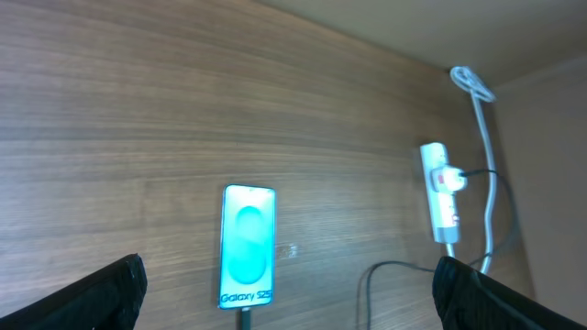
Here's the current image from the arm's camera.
gripper aperture needed for the phone at pixel (248,235)? Use cm. 6.8
camera to the phone at pixel (248,235) distance pls
Use cm. 37.0
